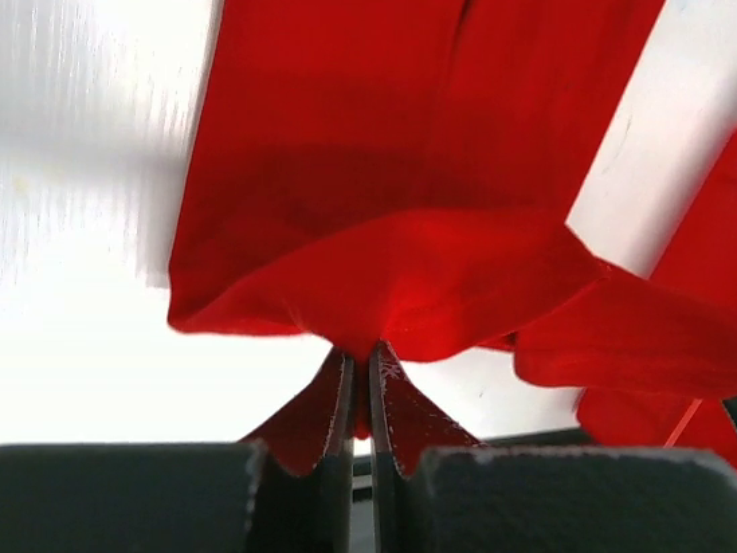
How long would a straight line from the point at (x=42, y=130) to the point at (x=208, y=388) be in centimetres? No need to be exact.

13 centimetres

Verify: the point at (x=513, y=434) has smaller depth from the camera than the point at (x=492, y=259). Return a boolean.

false

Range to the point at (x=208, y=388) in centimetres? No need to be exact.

25 centimetres

